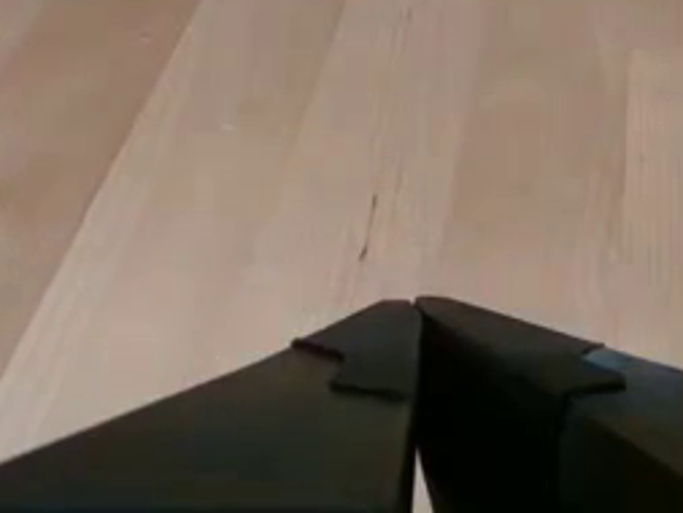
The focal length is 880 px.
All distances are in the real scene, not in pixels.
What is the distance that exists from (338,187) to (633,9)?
12.6 cm

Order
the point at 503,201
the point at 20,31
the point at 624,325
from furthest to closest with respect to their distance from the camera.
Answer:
the point at 20,31 > the point at 503,201 > the point at 624,325

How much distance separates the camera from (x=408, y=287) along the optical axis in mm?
222

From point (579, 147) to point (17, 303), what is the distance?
0.520ft

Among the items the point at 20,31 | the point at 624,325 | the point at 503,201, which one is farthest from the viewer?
the point at 20,31

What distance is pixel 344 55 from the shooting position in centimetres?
27.0

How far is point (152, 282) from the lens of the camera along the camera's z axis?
0.220 meters

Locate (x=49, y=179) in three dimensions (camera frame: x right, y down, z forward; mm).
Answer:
(-80, -21, 239)

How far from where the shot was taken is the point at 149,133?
0.250 m

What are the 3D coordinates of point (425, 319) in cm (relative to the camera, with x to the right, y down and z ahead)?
(0.9, 0.7, 9.8)

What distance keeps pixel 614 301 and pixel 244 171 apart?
10.4 centimetres

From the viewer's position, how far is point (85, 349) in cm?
20.9

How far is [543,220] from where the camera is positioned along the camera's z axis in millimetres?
236

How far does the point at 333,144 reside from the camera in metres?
0.249

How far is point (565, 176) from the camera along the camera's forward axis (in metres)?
0.245

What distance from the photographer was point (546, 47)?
10.85 inches

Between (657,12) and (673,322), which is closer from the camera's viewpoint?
(673,322)

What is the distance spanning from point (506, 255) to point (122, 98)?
0.121 m

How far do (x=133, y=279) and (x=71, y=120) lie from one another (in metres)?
0.061

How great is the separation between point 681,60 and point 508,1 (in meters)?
0.059

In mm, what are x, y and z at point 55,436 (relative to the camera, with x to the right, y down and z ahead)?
(-63, 40, 196)

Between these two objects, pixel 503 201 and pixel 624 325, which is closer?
pixel 624 325

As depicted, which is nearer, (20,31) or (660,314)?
(660,314)
